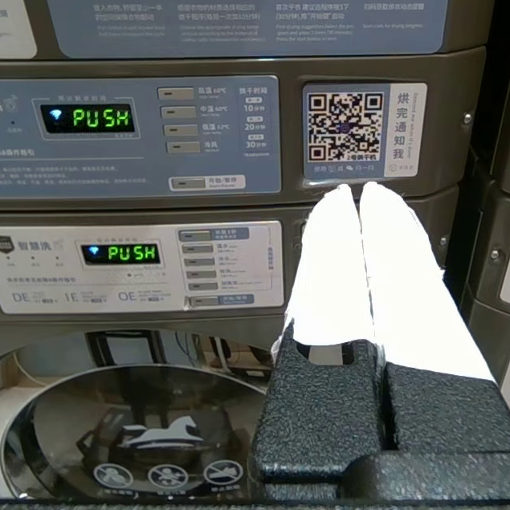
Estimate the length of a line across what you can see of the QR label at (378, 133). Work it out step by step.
True size ≈ 10.0 cm
Endpoints: (303, 134), (422, 133)
Apparent size = √((422 - 303)² + (134 - 133)²) = 119 px
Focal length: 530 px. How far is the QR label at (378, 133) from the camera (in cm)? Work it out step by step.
Distance from the camera = focal length · true size / apparent size = 530 · 10.0 / 119 = 44.5 cm
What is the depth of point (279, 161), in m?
0.446
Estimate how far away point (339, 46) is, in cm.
39.6
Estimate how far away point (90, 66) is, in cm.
38.9
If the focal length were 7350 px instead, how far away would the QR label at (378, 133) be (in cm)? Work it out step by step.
Distance from the camera = focal length · true size / apparent size = 7350 · 10.0 / 119 = 617.6 cm
